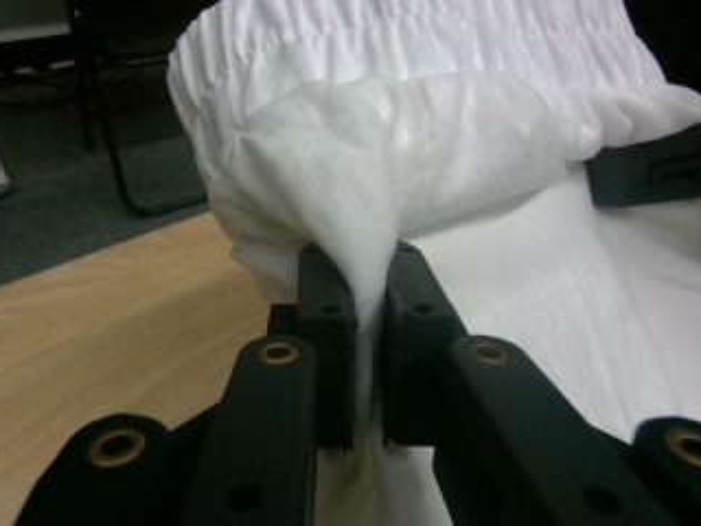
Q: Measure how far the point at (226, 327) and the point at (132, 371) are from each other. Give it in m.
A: 0.064 metres
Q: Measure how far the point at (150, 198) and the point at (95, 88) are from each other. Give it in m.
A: 0.329 metres
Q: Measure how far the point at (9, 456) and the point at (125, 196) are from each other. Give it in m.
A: 1.101 metres
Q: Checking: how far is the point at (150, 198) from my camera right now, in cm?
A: 131.7 centimetres
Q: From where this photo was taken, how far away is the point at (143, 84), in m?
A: 1.784 metres
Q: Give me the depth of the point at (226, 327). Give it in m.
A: 0.313 metres
